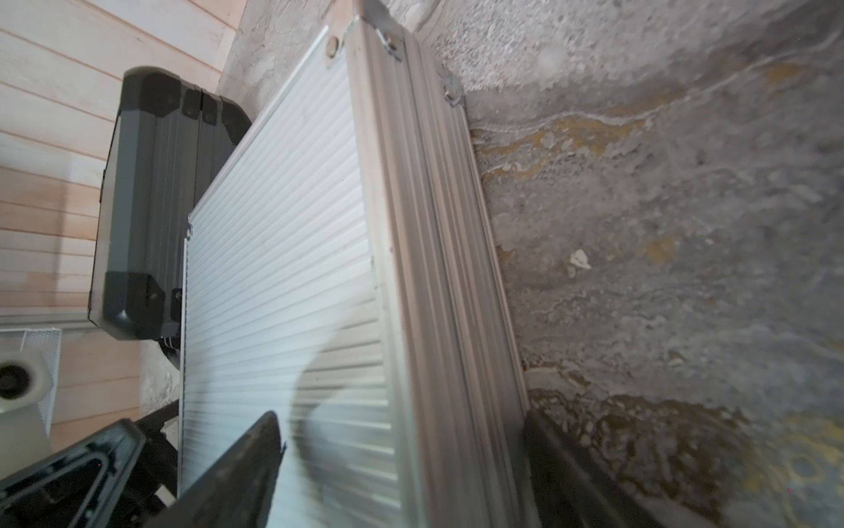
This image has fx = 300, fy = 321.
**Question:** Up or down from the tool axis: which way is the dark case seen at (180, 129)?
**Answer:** Up

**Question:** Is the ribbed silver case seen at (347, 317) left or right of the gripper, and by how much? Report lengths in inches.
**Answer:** 0.7 inches left

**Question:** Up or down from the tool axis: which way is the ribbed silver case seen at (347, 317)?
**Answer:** Up

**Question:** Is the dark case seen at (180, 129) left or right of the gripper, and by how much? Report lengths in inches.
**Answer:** 7.8 inches left

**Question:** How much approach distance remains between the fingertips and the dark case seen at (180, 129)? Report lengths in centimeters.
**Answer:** Approx. 21.2 centimeters

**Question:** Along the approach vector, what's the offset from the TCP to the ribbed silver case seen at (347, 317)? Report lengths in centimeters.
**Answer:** Approx. 0.8 centimeters

